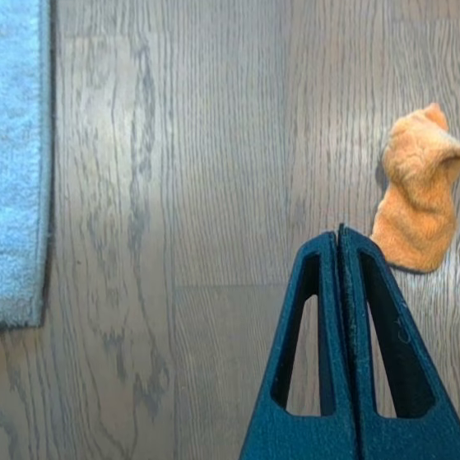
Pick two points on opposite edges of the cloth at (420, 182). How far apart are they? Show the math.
Physical size ≈ 18.5 cm
Edges: (403, 268), (437, 105)
Size in the image = √((437 − 403)² + (268 − 105)²) = 167 px
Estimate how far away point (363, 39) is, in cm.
60.0
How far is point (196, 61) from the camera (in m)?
0.604
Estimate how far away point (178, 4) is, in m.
0.610
